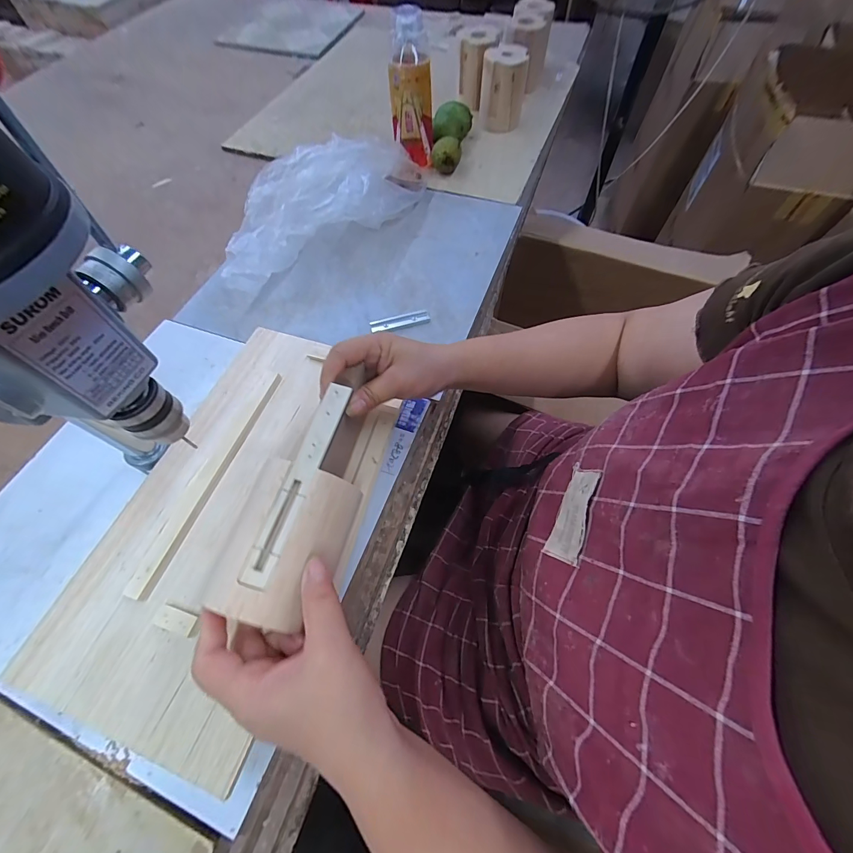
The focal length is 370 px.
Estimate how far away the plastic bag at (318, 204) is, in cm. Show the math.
Endpoints: (223, 263), (408, 162)
Physical size ~ 30.9 cm
Size in the image = sqrt((408 - 223)**2 + (263 - 162)**2) = 211 px
Depth = focal length * physical size / size in the image = 370 * 30.9 / 211 = 54.2 cm
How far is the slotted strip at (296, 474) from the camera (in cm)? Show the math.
Endpoints: (347, 378), (249, 587)
Physical size ~ 16.1 cm
Size in the image = sqrt((347 - 249)**2 + (587 - 378)**2) = 231 px
Depth = focal length * physical size / size in the image = 370 * 16.1 / 231 = 25.8 cm
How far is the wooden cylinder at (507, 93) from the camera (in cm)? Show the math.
Endpoints: (507, 44), (499, 133)
Physical size ~ 16.8 cm
Size in the image = sqrt((507 - 499)**2 + (133 - 44)**2) = 89 px
Depth = focal length * physical size / size in the image = 370 * 16.8 / 89 = 69.8 cm
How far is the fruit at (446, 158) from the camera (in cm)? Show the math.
Endpoints: (446, 136), (446, 175)
Physical size ~ 6.9 cm
Size in the image = 175 - 136 = 39 px
Depth = focal length * physical size / size in the image = 370 * 6.9 / 39 = 65.5 cm
